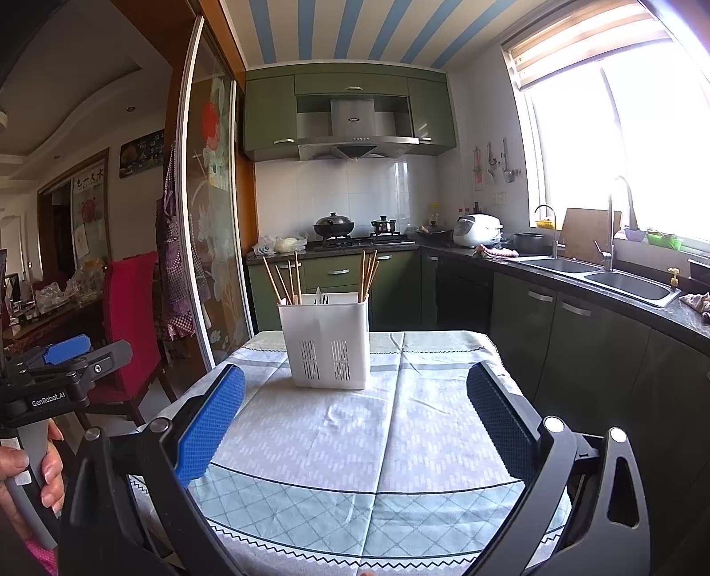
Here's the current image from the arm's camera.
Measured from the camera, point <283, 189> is 2.3 metres away.
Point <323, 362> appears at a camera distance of 0.4 metres.
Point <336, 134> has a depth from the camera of 2.0 metres.
